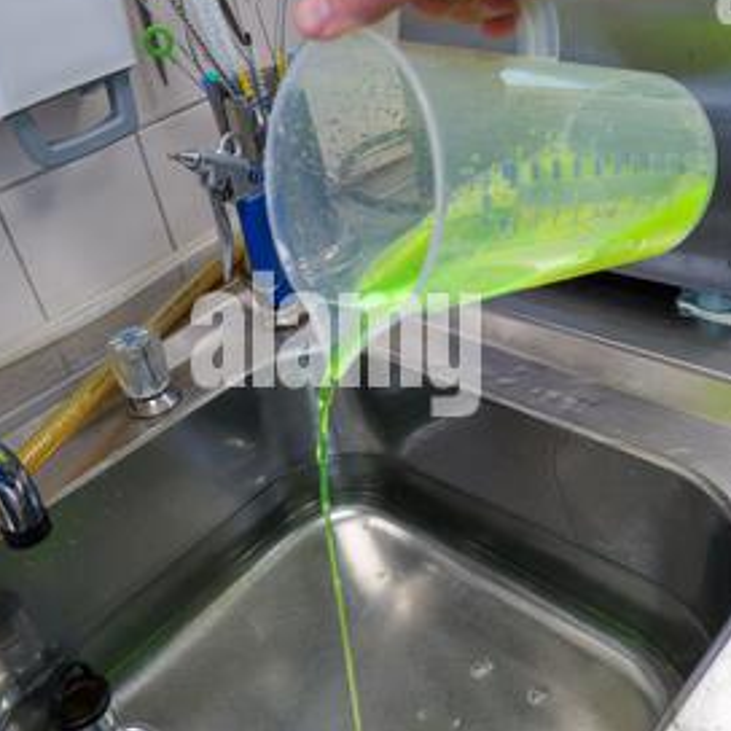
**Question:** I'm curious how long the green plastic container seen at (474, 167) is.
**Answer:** 18.3 cm.

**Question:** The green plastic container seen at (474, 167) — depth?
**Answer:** 37.9 cm.

